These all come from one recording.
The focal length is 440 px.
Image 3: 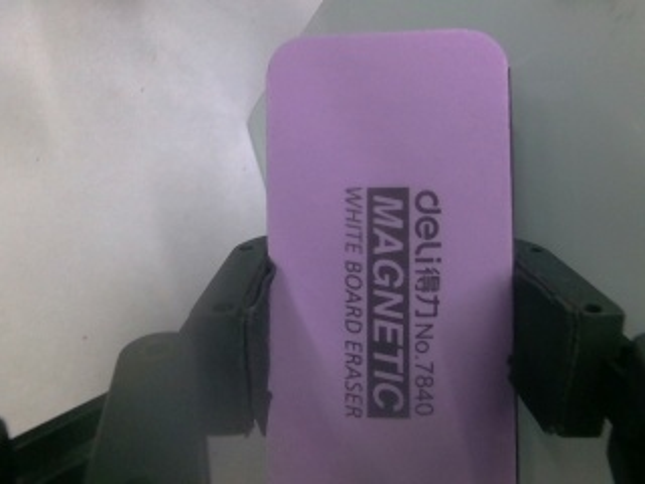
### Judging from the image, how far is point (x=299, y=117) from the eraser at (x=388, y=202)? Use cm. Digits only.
2.3

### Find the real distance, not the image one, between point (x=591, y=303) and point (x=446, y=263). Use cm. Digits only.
2.3

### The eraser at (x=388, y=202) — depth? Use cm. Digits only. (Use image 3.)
7.7

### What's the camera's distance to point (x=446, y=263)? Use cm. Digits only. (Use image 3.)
7.6

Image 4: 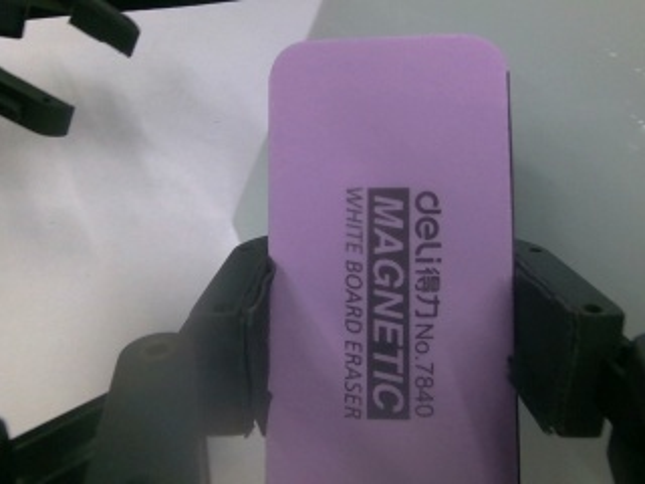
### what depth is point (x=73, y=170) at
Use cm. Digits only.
29.5

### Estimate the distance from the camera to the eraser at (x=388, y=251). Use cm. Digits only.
7.7

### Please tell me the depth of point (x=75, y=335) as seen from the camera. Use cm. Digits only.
22.6

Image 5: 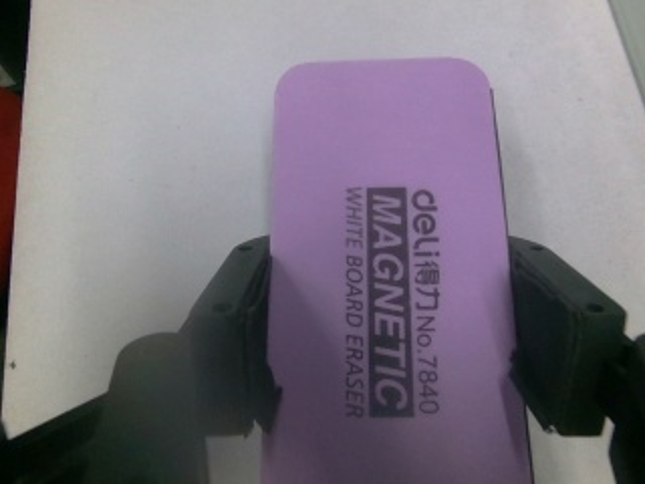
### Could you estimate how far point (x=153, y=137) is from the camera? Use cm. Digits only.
13.6

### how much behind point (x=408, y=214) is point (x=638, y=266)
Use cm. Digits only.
3.2

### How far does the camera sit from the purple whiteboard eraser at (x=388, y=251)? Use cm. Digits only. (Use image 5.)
7.9

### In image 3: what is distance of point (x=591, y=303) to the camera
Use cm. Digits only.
6.5

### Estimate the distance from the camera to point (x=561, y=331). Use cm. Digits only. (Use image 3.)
6.5

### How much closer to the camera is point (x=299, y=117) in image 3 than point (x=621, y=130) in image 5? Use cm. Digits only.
4.1

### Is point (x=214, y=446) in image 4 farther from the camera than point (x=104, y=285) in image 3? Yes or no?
yes

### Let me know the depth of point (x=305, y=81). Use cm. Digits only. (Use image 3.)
8.4

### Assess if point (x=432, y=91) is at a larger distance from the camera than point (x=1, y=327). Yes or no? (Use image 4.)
no

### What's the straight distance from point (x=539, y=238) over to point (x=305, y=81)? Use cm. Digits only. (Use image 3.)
7.4

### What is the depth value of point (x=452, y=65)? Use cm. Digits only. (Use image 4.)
8.1

